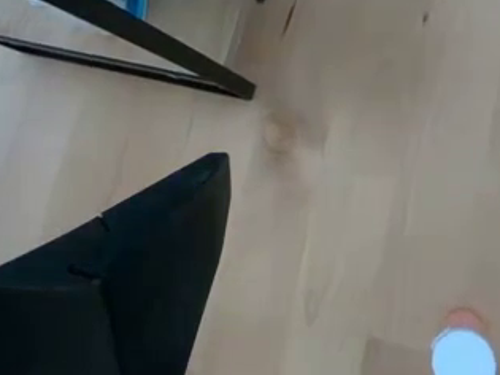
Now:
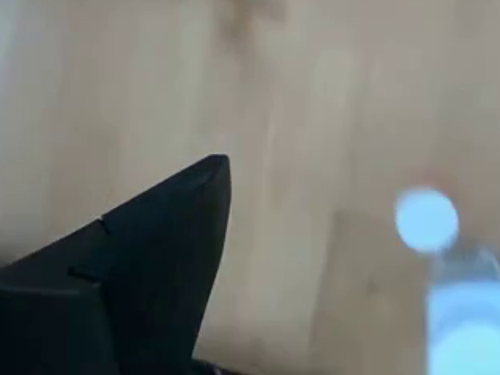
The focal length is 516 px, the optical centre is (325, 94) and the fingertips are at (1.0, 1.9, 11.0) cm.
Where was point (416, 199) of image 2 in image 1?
[452, 337]
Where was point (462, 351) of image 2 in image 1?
out of view
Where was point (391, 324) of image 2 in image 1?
out of view
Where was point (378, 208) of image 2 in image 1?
[413, 341]
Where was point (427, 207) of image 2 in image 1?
[463, 346]
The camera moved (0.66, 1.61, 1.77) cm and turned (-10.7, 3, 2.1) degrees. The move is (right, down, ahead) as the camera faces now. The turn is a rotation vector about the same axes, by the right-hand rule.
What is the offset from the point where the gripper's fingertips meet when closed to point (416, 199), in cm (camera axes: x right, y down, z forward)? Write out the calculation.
In image 1: (452, 337)
Lens distortion: small, but the parallax is too slight for a reliable depth
Estimated depth: about 22.1 cm
Right of the camera = (x - centre x) * depth / focal length = (416 - 325) * 22.1 / 516 = 3.9 cm
Down from the camera = (y - centre y) * depth / focal length = (199 - 94) * 22.1 / 516 = 4.5 cm
From the fingertips = (right, down, depth) - fingertips = (3.9, 4.5, 22.1) - (1.0, 1.9, 11.0) = (2.9, 2.6, 11.1) cm
Would closing now pinch that exact spot? no
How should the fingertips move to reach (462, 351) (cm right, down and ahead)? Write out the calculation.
In image 1: out of view, so can't triangulate
Estimated depth: about 19.4 cm
Right of the camera = (x - centre x) * depth / focal length = (462 - 325) * 19.4 / 516 = 5.2 cm
Down from the camera = (y - centre y) * depth / focal length = (351 - 94) * 19.4 / 516 = 9.7 cm
From the fingertips = (right, down, depth) - fingertips = (5.2, 9.7, 19.4) - (1.0, 1.9, 11.0) = (4.2, 7.8, 8.4) cm
Would closing now pinch that exact spot? no
